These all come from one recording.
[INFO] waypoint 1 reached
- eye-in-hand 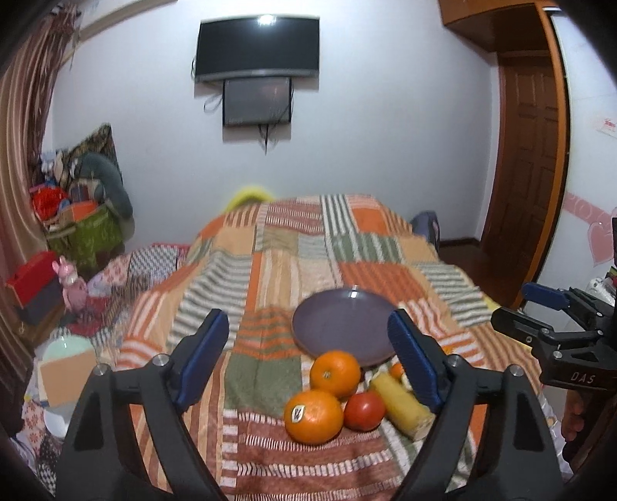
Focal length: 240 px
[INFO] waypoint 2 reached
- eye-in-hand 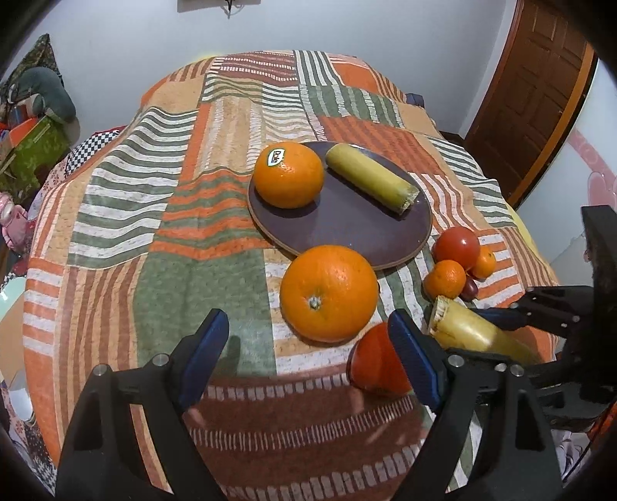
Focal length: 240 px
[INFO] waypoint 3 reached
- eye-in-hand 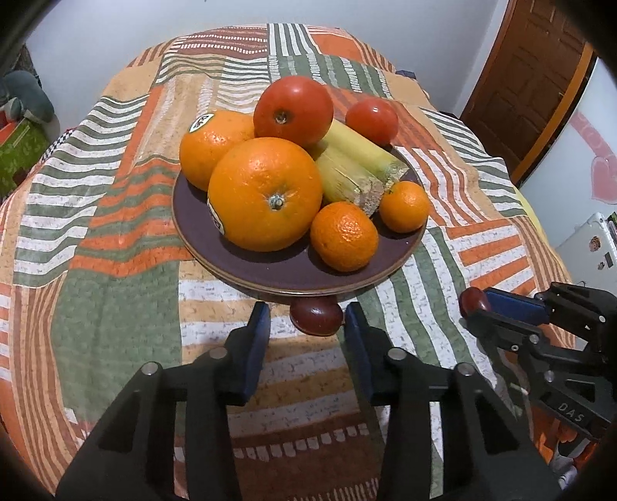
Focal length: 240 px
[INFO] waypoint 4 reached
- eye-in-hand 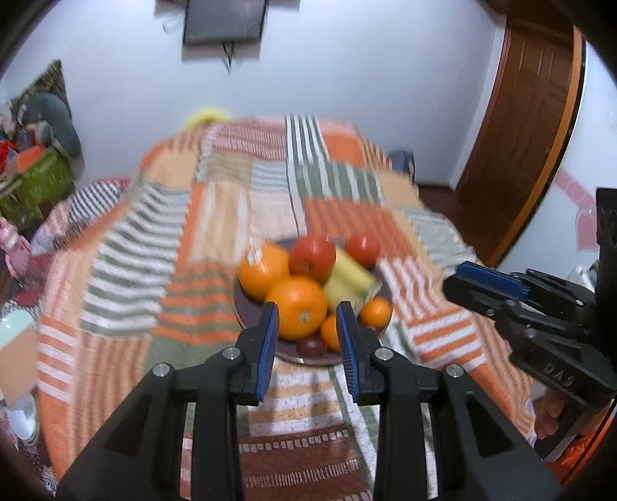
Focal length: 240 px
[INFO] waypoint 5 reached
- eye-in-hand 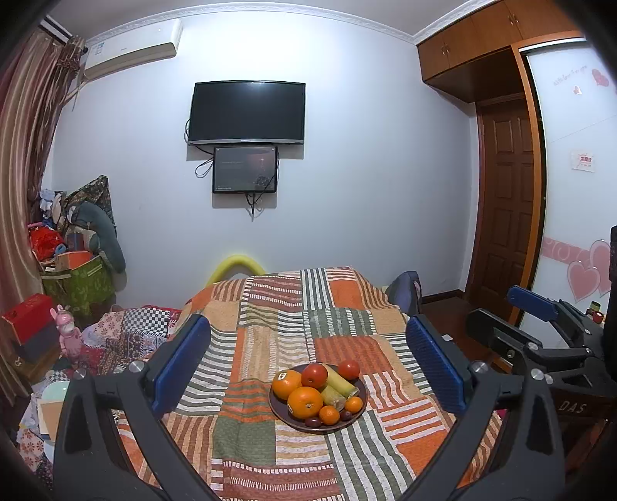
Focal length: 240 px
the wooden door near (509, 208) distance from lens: 1469 mm
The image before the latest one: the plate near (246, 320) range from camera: 235 mm
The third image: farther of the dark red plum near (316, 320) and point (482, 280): point (482, 280)
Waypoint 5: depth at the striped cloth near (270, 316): 670 mm
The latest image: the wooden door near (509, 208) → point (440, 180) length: 696 mm
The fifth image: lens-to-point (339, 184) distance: 1544 mm
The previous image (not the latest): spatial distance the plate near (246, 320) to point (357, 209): 293 mm
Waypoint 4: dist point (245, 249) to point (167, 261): 117 mm
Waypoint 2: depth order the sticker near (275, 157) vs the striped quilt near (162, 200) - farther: the striped quilt
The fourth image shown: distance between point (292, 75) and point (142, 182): 1064 mm
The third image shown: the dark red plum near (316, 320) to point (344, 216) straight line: 53 mm
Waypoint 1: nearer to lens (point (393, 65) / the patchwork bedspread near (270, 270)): the patchwork bedspread near (270, 270)
